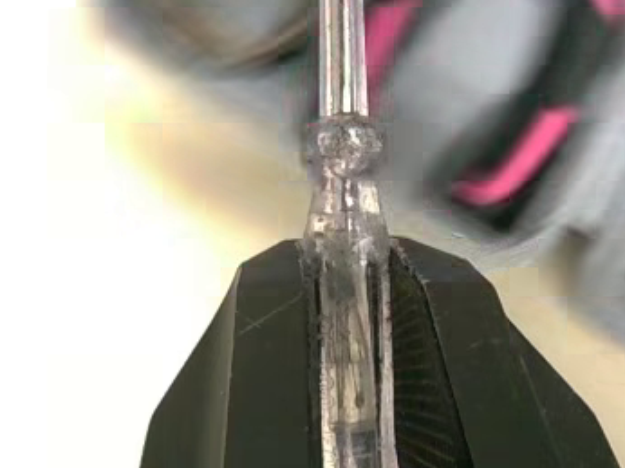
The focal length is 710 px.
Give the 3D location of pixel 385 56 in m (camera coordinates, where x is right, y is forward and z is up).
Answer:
(0.017, 0.168, 0.042)

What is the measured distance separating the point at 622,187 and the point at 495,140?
0.029m

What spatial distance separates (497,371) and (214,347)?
0.090 ft

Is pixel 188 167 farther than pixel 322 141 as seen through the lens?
Yes

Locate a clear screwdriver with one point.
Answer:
(338, 140)

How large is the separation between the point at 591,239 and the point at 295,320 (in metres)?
0.109

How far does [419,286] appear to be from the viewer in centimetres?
7.9

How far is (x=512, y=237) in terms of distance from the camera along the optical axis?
16.0 cm

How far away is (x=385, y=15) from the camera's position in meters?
0.158

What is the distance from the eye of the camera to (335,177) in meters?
0.099

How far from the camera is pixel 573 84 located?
0.530 ft

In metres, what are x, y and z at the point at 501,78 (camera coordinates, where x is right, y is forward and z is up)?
(0.045, 0.169, 0.037)

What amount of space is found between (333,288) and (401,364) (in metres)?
0.014

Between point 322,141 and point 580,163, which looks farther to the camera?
point 580,163

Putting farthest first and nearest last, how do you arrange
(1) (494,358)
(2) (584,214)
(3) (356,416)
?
(2) (584,214), (3) (356,416), (1) (494,358)

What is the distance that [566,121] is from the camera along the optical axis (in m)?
0.160

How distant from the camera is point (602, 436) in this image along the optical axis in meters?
0.063

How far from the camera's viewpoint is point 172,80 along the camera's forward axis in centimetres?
17.3
